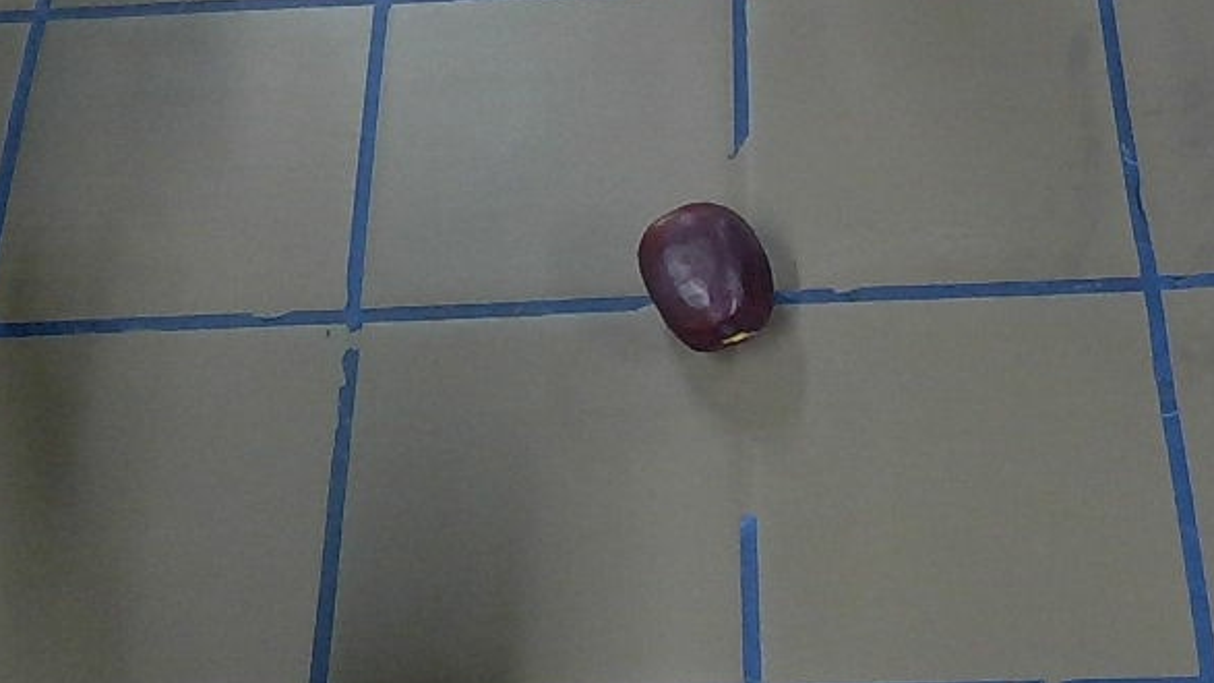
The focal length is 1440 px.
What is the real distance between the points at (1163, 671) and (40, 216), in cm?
74.4
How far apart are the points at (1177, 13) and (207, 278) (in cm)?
64.9
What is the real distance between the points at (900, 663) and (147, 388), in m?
0.48
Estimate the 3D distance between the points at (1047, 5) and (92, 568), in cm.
69.0
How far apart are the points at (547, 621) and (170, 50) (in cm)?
48.3
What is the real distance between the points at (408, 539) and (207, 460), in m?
0.14
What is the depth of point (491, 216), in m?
0.92
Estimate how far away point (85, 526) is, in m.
0.84
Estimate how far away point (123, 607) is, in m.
0.83
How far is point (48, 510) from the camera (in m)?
0.85
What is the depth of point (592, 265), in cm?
90.1
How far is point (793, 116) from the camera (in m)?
0.94
